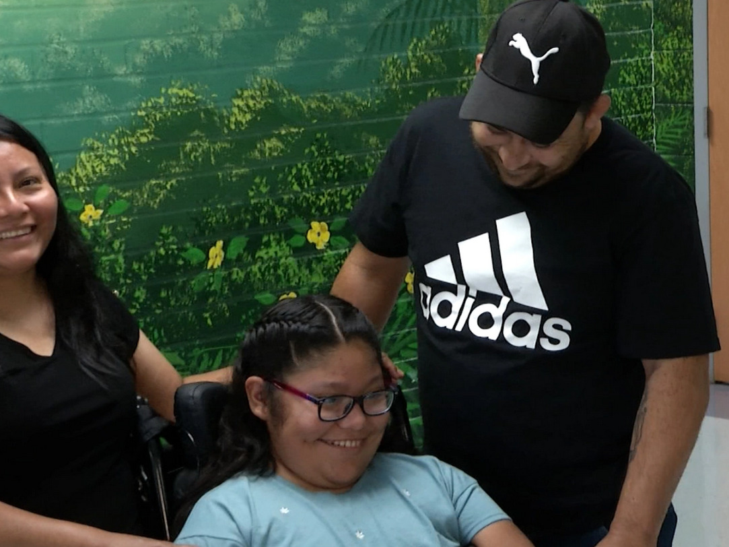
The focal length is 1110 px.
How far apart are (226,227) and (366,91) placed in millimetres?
644

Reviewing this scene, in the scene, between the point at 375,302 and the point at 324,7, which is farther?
the point at 324,7

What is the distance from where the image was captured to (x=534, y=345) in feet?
6.21

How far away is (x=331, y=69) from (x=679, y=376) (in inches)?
73.1

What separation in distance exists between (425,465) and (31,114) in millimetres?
1449

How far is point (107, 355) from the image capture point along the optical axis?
209 centimetres

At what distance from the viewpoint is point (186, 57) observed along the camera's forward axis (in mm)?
3064

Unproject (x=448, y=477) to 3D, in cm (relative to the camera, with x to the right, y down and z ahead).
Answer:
(15, 36, 199)

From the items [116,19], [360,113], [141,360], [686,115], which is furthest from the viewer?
[686,115]

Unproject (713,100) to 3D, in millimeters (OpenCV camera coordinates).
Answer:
(1519, -755, 4840)

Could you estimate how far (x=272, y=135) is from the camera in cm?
328

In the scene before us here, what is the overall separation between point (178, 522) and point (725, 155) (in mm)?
3576

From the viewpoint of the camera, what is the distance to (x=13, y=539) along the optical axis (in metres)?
1.82

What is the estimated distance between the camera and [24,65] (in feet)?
9.11

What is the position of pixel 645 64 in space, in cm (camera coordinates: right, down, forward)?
(111, -82, 437)

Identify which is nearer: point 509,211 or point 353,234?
point 509,211

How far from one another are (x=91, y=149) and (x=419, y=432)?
1.54 meters

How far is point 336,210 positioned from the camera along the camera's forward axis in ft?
11.4

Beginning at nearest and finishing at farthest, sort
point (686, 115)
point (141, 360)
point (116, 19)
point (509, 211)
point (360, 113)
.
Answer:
point (509, 211), point (141, 360), point (116, 19), point (360, 113), point (686, 115)

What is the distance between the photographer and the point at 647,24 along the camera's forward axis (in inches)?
171

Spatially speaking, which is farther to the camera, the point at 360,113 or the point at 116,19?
the point at 360,113

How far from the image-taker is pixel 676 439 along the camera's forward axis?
1.83 metres

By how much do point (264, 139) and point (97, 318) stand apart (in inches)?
49.7
